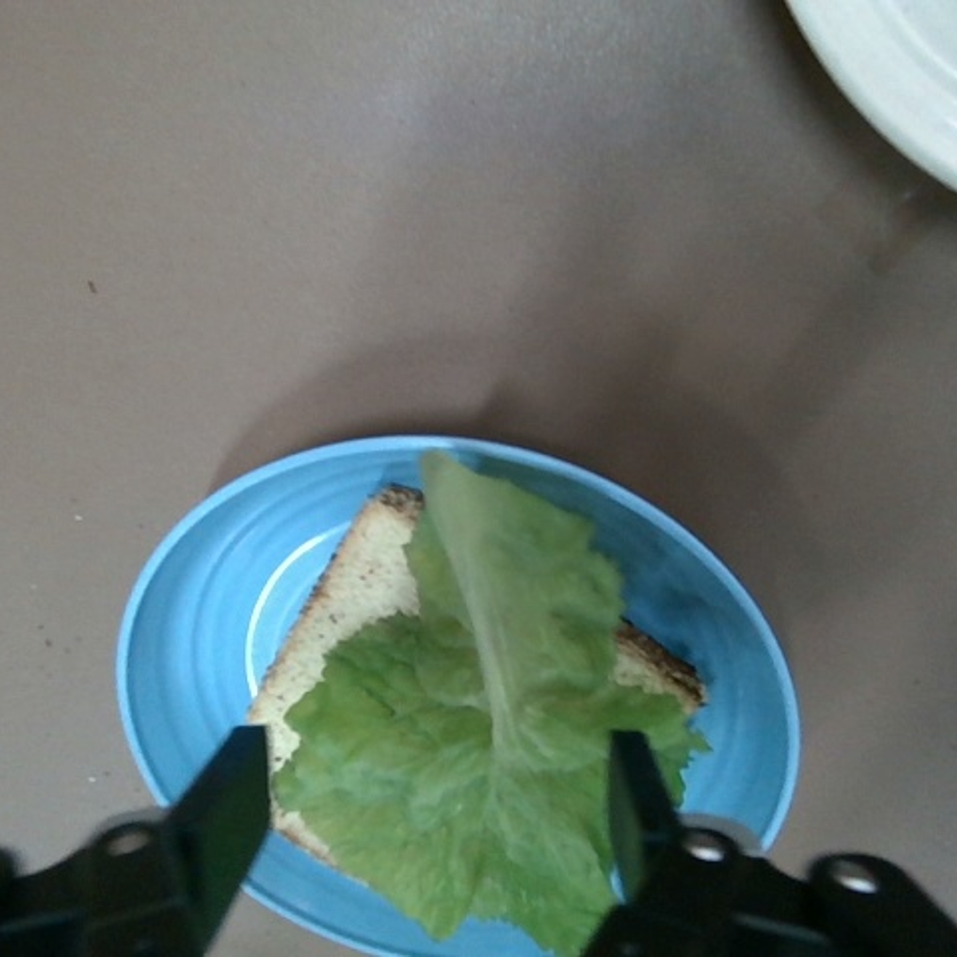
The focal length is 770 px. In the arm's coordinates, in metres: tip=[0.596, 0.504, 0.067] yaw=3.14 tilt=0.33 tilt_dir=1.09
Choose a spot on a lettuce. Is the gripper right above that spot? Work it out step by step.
Lettuce: at (491, 698)
Spot straight below the gripper: (476, 646)
Error right in the picture ≈ 0.003 m
Error up in the picture ≈ -0.015 m
Picture right, in the arm's axes = (cos(yaw), sin(yaw)) = (cos(3.14), sin(3.14)) = (-1.000, 0.002)
Picture up, in the arm's axes = (-sin(yaw), cos(yaw)) = (-0.002, -1.000)
Move = error right × picture right + error up × picture up = 0.003 × (-1.000, 0.002) + (-0.015) × (-0.002, -1.000) = (-0.003, 0.015) m
Target = tip + move = (0.596, 0.504) + (-0.003, 0.015) = (0.593, 0.519) m
Distance to move = √((-0.003)² + 0.015²) = 0.015 m
Lined up (within 0.02 m)? 0.015 < 0.02, so yes
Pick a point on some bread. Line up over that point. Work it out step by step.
Bread: at (353, 587)
Spot straight below the gripper: (476, 646)
Error right in the picture ≈ -0.039 m
Error up in the picture ≈ 0.005 m
Picture right, in the arm's axes = (cos(yaw), sin(yaw)) = (cos(3.14), sin(3.14)) = (-1.000, 0.002)
Picture up, in the arm's axes = (-sin(yaw), cos(yaw)) = (-0.002, -1.000)
Move = error right × picture right + error up × picture up = -0.039 × (-1.000, 0.002) + 0.005 × (-0.002, -1.000) = (0.039, -0.005) m
Target = tip + move = (0.596, 0.504) + (0.039, -0.005) = (0.635, 0.499) m
Distance to move = √(0.039² + (-0.005)²) = 0.039 m
Already lined up (within 0.02 m)? 0.039 ≥ 0.02, so no
